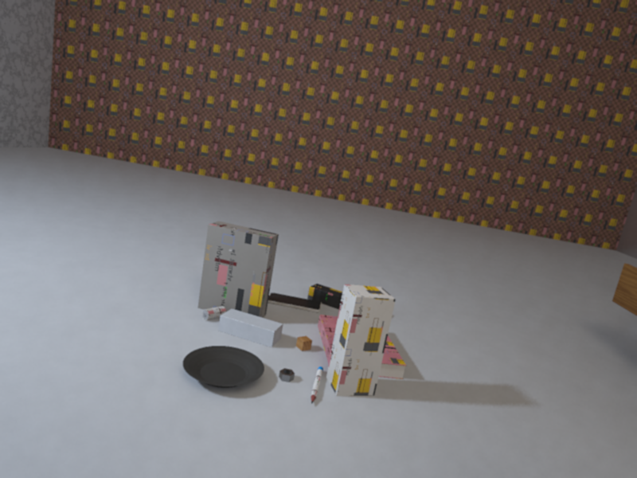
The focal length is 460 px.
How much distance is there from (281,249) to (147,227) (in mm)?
537

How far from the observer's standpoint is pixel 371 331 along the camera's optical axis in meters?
0.84

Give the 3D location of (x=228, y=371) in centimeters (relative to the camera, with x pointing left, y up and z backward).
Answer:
(16.8, -24.9, -86.6)

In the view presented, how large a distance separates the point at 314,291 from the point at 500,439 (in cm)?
64.6

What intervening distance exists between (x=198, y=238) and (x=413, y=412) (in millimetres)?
1192

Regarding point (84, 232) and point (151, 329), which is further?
point (84, 232)

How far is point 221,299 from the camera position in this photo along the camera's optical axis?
1.12m

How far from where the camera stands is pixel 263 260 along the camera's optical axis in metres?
1.08

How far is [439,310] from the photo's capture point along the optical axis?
145.1 cm

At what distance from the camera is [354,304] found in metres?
0.82

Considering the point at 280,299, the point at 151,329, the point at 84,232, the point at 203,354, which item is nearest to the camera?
the point at 203,354

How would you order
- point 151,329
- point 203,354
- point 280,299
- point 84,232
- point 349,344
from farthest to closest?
point 84,232
point 280,299
point 151,329
point 203,354
point 349,344

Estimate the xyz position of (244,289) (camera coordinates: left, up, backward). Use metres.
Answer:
(0.176, -0.121, -1.104)

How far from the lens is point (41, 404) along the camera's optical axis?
0.69 metres

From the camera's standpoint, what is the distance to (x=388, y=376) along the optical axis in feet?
3.15

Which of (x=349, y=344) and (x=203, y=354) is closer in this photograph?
(x=349, y=344)

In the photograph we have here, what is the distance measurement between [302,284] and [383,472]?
0.82 metres

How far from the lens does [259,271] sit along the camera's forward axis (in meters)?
1.09

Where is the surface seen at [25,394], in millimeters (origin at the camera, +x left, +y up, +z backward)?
(449, -238, -705)

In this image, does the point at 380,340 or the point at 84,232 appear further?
the point at 84,232

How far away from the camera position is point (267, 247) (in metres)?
1.07

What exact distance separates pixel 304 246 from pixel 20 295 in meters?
1.13

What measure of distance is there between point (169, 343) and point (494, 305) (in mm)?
1137
